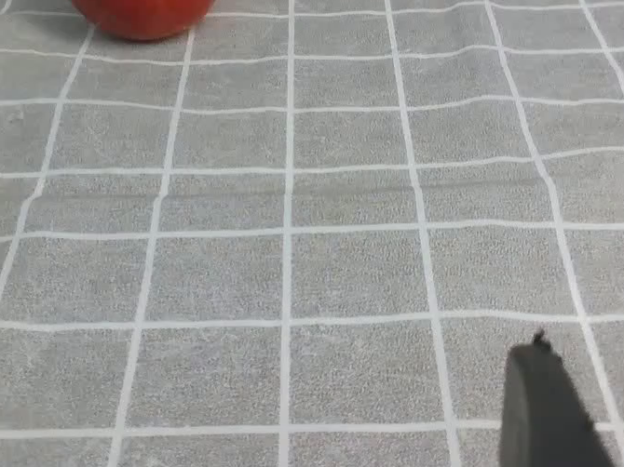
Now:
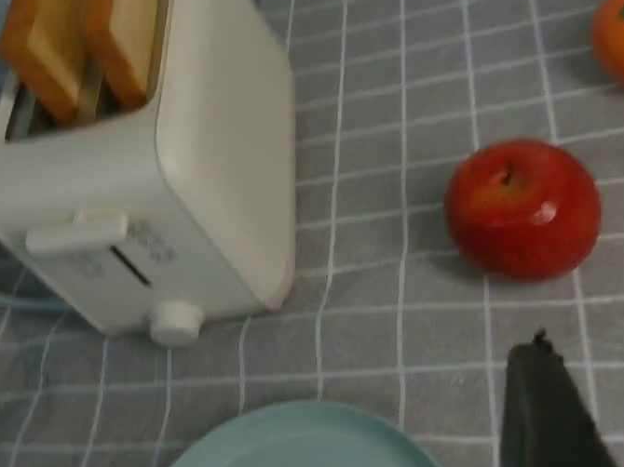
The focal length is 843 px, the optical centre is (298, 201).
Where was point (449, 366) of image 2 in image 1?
[10, 103]
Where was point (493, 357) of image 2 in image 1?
[67, 96]
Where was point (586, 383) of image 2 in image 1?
[170, 125]
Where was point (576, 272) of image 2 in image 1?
[191, 39]
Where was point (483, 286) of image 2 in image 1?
[82, 43]
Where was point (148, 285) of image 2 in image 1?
out of view
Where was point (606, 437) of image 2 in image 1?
[175, 169]
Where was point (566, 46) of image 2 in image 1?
out of view
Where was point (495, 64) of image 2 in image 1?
out of view
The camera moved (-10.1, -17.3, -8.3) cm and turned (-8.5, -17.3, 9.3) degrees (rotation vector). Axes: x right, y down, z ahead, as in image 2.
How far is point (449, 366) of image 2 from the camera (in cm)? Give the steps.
In image 1: (10, 103)
Lens distortion: small
Without the rotation = (10, 103) rotated by (8.5, 17.3, -9.3) degrees = (249, 9)
Shift in y = 9 - 366 = -357 px
Pixels from centre = 9 - 201 = -192 px
Depth = (focal length · move down - pixels from centre · move ahead) / shift = (843 · (-17.3) - (-192) · (-8.3)) / (-357) = (-14583.9 - 1593.6) / (-357) = -16177.5 / (-357) = 45.3 cm
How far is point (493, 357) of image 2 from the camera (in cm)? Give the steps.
In image 1: (67, 96)
Lens distortion: small
Without the rotation = (67, 96) rotated by (8.5, 17.3, -9.3) degrees = (300, -10)
Shift in y = -10 - 357 = -367 px
Pixels from centre = -10 - 201 = -211 px
Depth = (focal length · move down - pixels from centre · move ahead) / shift = (843 · (-17.3) - (-211) · (-8.3)) / (-367) = (-14583.9 - 1751.3) / (-367) = -16335.2 / (-367) = 44.5 cm
